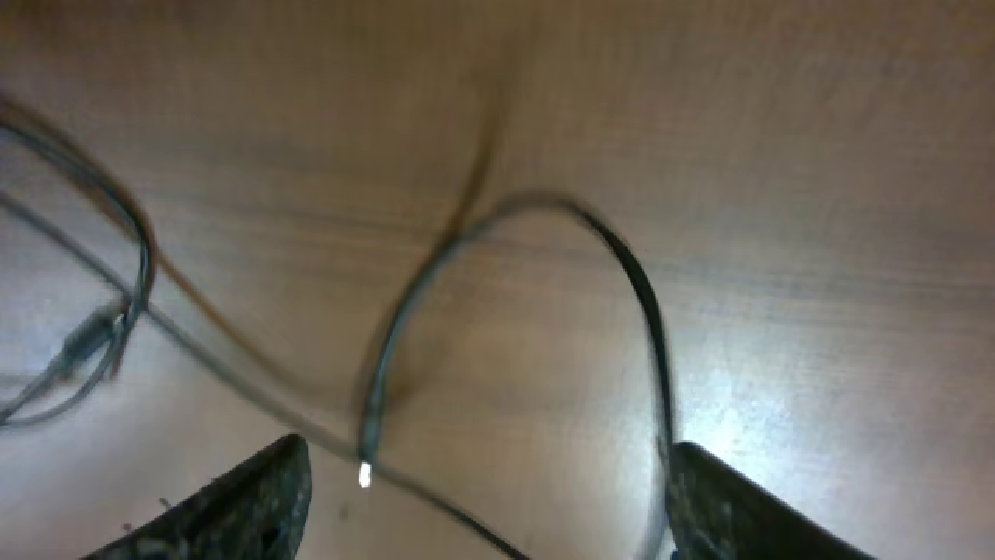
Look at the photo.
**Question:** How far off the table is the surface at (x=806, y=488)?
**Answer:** ~0 millimeters

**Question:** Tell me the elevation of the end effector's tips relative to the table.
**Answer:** ~110 millimeters

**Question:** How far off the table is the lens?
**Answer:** ~185 millimeters

